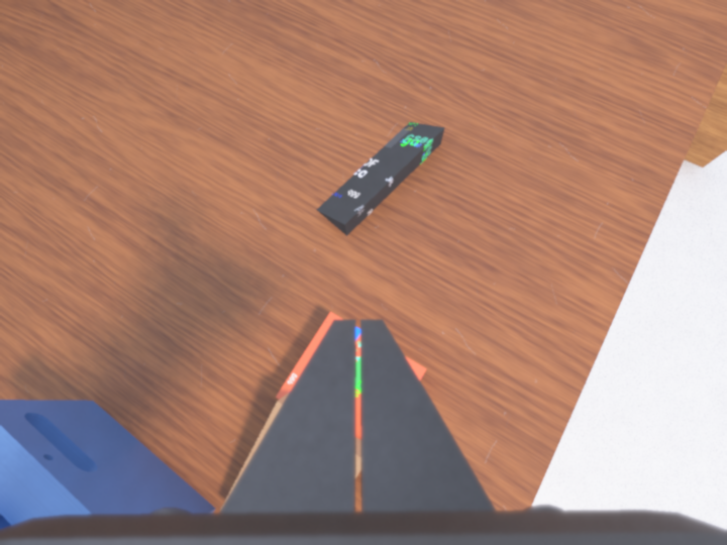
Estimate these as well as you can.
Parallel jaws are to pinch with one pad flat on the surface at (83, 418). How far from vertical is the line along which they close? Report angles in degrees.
~90 deg
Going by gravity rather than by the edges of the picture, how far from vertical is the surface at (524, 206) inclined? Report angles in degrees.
~90 deg
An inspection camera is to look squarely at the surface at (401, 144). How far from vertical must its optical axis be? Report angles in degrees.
~31 deg
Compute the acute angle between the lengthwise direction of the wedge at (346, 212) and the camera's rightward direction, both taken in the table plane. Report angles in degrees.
~47 deg
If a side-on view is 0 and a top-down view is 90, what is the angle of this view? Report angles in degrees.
~71 deg
